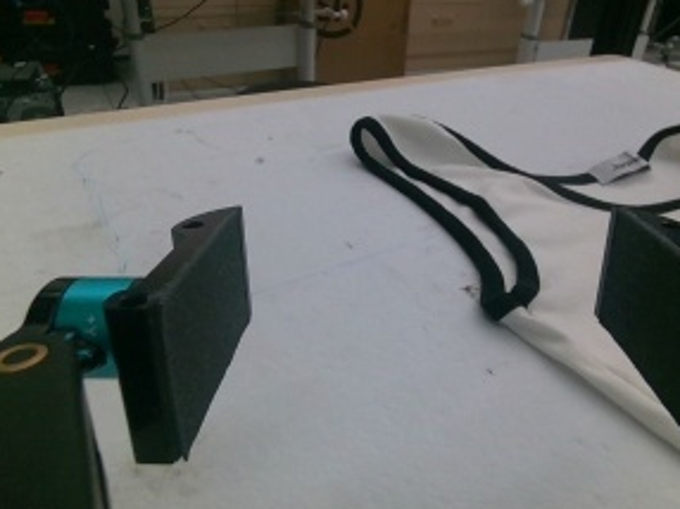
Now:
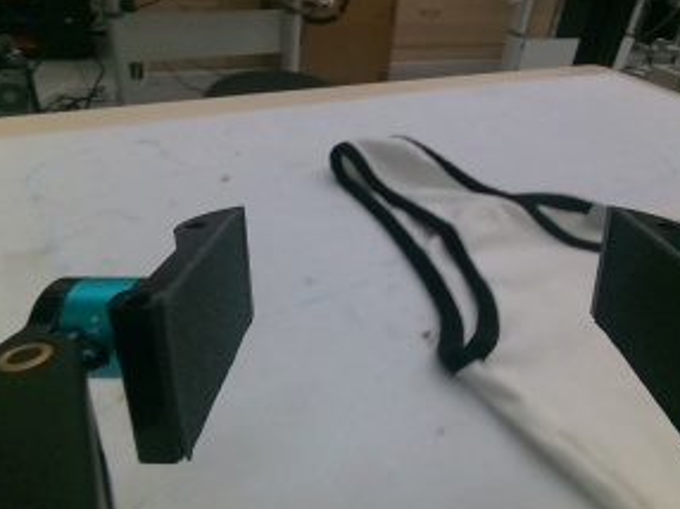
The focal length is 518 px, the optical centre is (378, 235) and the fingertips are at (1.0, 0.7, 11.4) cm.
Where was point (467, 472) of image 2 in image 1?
[519, 404]
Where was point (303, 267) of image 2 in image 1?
[341, 233]
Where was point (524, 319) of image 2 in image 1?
[563, 273]
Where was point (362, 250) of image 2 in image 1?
[397, 218]
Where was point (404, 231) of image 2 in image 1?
[434, 202]
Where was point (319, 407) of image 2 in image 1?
[369, 353]
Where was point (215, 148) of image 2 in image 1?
[248, 135]
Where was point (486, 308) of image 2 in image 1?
[524, 263]
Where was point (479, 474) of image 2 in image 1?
[531, 406]
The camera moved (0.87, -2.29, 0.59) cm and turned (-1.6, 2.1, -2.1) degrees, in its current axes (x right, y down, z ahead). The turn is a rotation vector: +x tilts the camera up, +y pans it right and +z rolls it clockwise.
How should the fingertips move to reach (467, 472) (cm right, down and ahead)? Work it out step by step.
Match in image 1: (519, 404)
Lens distortion: small
Without the rotation = (519, 404) rotated by (1.6, -2.1, 2.1) degrees = (492, 391)
Parallax in y = 391 - 472 = -81 px
Pixels from centre = 391 - 235 = 156 px
Depth = (focal length · move down - pixels from centre · move ahead) / parallax = (518 · (-2.29) - 156 · 0.59) / (-81) = (-1186.22 - 92.04) / (-81) = -1278.26 / (-81) = 15.8 cm
Right of the camera = (x - centre x) · depth / focal length = (467 - 378) · 15.8 / 518 = 2.7 cm
Down from the camera = (y - centre y) · depth / focal length = (472 - 235) · 15.8 / 518 = 7.2 cm
From the fingertips = (right, down, depth) - fingertips = (2.7, 7.2, 15.8) - (1.0, 0.7, 11.4) = (1.7, 6.5, 4.4) cm
Would the fingertips close on that exact spot? no
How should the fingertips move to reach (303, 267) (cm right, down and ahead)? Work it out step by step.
Match in image 1: (341, 233)
Lens distortion: small
Without the rotation = (341, 233) rotated by (1.6, -2.1, 2.1) degrees = (322, 217)
Parallax in y = 217 - 267 = -50 px
Pixels from centre = 217 - 235 = -18 px
Depth = (focal length · move down - pixels from centre · move ahead) / parallax = (518 · (-2.29) - (-18) · 0.59) / (-50) = (-1186.22 - (-10.62)) / (-50) = -1175.6 / (-50) = 23.5 cm
Right of the camera = (x - centre x) · depth / focal length = (303 - 378) · 23.5 / 518 = -3.4 cm
Down from the camera = (y - centre y) · depth / focal length = (267 - 235) · 23.5 / 518 = 1.5 cm
From the fingertips = (right, down, depth) - fingertips = (-3.4, 1.5, 23.5) - (1.0, 0.7, 11.4) = (-4.4, 0.8, 12.1) cm
Would the fingertips close on that exact spot? no
